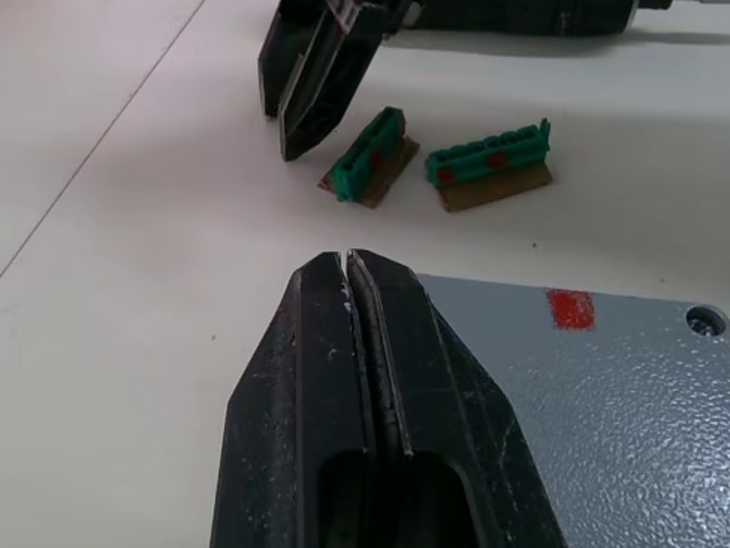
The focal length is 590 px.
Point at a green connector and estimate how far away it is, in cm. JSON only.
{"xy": [468, 162], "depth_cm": 22.4}
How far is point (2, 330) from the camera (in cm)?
24.6
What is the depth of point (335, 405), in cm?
6.2
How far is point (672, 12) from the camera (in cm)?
27.9
